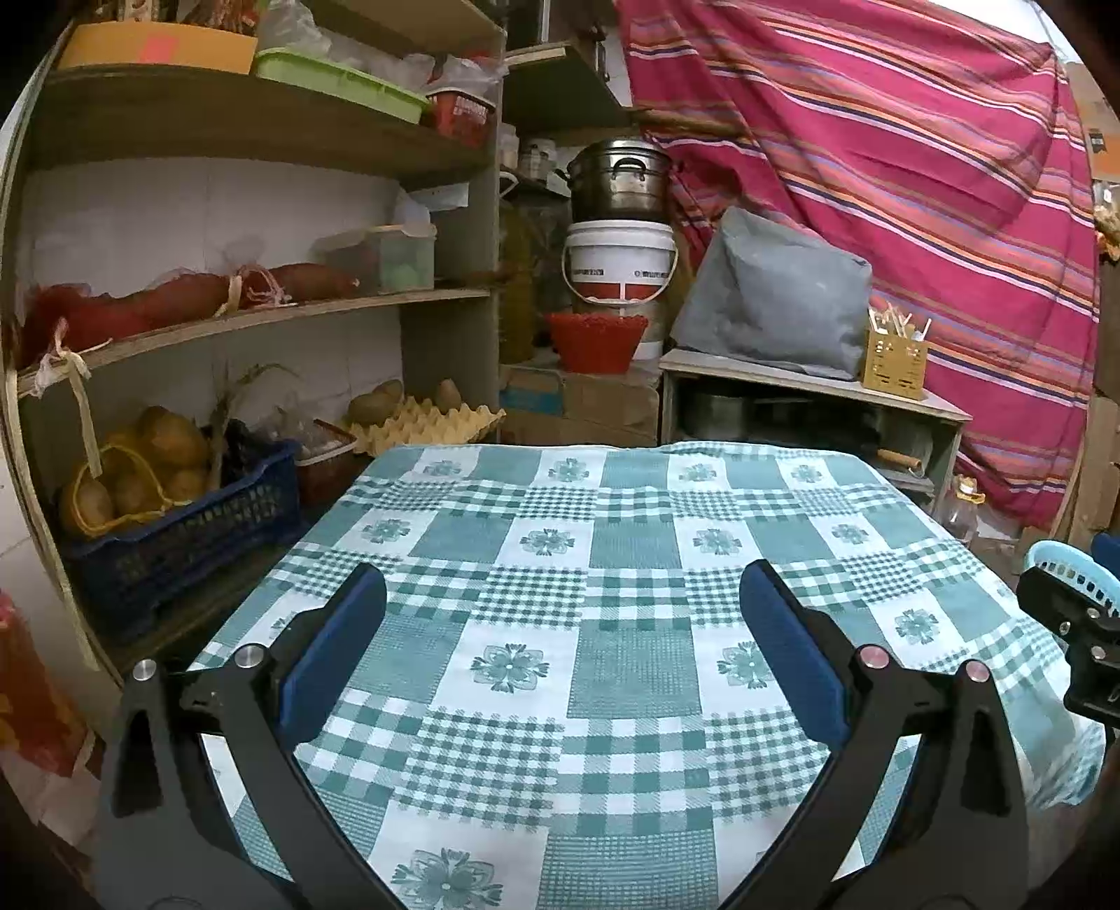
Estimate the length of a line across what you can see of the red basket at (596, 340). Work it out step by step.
Actual size: about 19.4 cm
Edges: (552, 343), (639, 343)
Size in pixels = 639 - 552 = 87 px
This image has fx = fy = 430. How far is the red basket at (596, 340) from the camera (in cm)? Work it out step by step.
Depth = focal length * actual size / size in pixels = 430 * 19.4 / 87 = 95.9 cm
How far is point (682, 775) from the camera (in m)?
0.171
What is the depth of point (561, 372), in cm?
90.4
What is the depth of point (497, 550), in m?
0.376
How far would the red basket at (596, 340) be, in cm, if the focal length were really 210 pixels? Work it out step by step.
Depth = focal length * actual size / size in pixels = 210 * 19.4 / 87 = 46.8 cm
